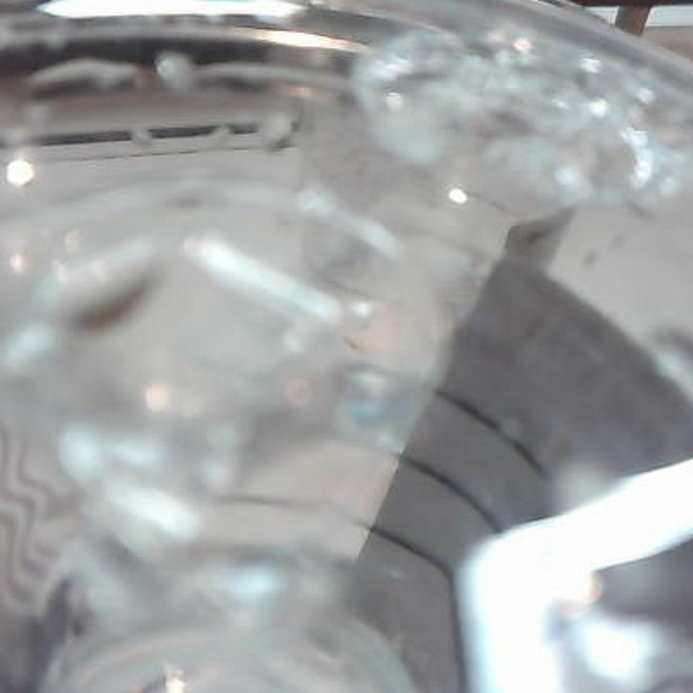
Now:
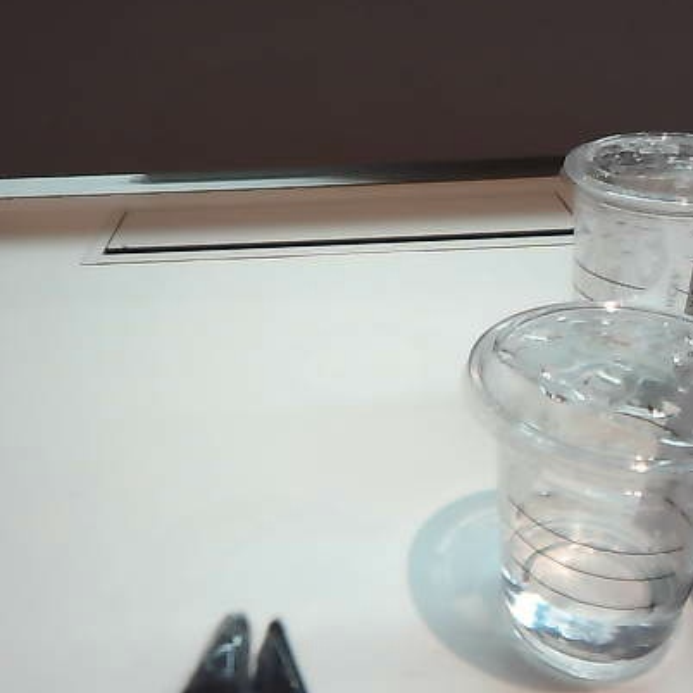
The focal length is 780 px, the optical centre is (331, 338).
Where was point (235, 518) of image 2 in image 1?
out of view
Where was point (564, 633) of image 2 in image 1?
out of view
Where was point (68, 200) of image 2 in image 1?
out of view
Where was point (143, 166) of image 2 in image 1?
out of view
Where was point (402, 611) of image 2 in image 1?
out of view
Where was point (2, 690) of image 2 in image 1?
out of view
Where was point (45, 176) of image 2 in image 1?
out of view
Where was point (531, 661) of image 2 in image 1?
out of view
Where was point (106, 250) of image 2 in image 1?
out of view
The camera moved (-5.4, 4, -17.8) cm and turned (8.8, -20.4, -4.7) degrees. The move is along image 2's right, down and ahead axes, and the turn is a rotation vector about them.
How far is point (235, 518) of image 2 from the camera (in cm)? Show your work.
In image 1: out of view, so can't triangulate
Estimated depth ≈ 35.7 cm
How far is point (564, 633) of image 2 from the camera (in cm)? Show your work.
In image 1: out of view, so can't triangulate
Estimated depth ≈ 26.3 cm
